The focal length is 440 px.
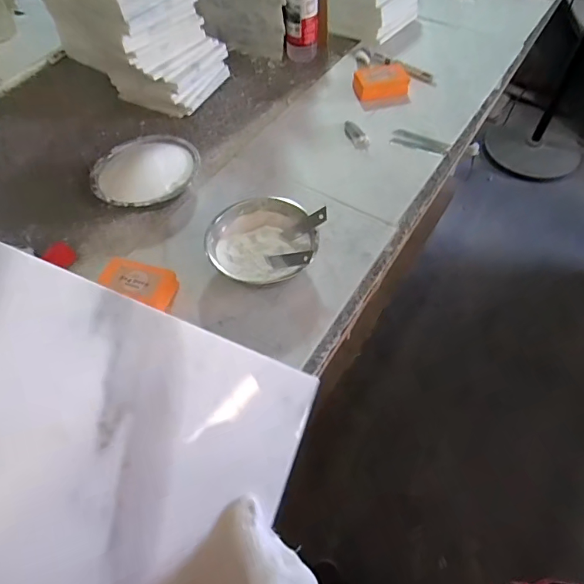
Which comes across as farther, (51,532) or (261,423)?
(261,423)

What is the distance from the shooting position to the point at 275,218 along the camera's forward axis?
625 mm

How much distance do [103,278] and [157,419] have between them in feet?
0.95

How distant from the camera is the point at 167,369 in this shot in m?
0.35

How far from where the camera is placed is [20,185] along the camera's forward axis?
72.5 centimetres

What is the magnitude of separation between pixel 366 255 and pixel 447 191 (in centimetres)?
98.1

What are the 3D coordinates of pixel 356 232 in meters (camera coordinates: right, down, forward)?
(0.095, -0.087, 0.647)

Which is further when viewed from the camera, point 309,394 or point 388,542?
point 388,542

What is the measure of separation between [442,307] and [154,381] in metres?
1.27

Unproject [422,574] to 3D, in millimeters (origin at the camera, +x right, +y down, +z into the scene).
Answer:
(328, 712, 1106)

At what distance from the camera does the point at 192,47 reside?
2.629 ft

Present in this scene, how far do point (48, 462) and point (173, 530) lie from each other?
0.353 ft

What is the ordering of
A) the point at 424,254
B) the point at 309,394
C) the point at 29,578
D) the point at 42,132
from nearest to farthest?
the point at 29,578 → the point at 309,394 → the point at 42,132 → the point at 424,254

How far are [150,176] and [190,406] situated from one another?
0.42m

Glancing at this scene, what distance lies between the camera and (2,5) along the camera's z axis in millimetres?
952

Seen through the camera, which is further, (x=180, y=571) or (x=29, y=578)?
(x=180, y=571)

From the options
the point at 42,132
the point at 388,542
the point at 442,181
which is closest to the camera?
the point at 442,181

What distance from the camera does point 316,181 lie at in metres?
0.71

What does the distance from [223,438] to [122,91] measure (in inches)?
29.46

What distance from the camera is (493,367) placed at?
1.40 m

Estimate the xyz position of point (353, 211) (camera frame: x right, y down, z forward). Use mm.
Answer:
(95, -125, 678)

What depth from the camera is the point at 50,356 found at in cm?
31.6

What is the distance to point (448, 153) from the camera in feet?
2.44
